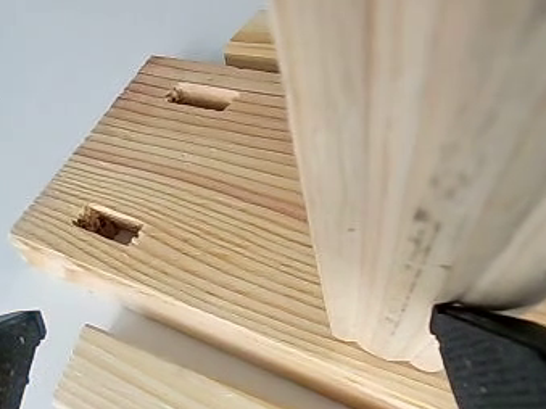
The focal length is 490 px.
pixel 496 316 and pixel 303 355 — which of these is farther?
pixel 303 355

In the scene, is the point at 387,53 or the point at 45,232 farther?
the point at 45,232

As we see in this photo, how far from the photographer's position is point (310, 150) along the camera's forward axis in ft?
0.27

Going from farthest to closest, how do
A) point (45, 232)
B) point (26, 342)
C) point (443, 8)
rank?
point (45, 232) > point (26, 342) > point (443, 8)

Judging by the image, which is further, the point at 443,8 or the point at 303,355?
the point at 303,355

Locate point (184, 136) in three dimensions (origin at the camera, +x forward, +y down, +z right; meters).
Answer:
(0.237, -0.032, -0.042)

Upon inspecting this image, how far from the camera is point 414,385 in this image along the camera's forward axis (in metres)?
0.15

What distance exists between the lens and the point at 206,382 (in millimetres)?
156

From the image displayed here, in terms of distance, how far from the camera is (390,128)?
7.0 cm

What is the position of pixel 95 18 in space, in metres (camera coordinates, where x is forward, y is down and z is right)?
(0.373, -0.133, -0.130)

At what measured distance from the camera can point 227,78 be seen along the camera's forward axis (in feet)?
0.85

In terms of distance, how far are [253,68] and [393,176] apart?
0.21 meters

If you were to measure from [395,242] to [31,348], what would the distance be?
7.1 cm

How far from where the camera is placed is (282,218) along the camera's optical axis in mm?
198

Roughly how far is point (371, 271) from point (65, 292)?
0.17 m

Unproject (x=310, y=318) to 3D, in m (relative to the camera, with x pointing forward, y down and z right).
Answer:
(0.167, 0.039, 0.013)

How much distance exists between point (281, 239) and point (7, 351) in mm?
123

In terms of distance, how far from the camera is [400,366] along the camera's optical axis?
15.1 centimetres

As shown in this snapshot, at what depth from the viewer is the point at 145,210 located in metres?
0.21

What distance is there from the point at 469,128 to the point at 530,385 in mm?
36

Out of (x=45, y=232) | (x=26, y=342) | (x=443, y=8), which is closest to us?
(x=443, y=8)

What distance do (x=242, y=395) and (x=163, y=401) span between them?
2.8cm

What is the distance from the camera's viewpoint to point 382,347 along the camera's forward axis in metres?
0.14
